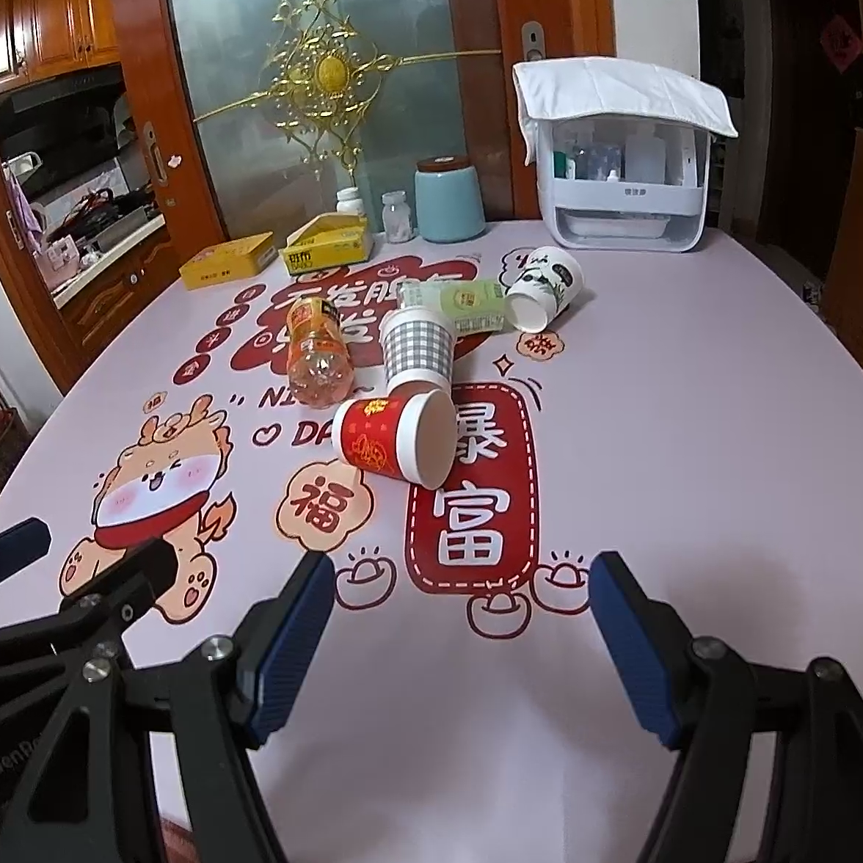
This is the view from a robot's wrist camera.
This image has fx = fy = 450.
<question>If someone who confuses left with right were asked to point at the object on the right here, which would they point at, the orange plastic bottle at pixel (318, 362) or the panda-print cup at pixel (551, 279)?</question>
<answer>the orange plastic bottle</answer>
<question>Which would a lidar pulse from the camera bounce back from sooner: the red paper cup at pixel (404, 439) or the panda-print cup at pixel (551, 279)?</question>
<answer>the red paper cup</answer>
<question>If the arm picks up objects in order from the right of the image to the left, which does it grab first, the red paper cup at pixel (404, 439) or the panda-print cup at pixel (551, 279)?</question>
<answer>the panda-print cup</answer>
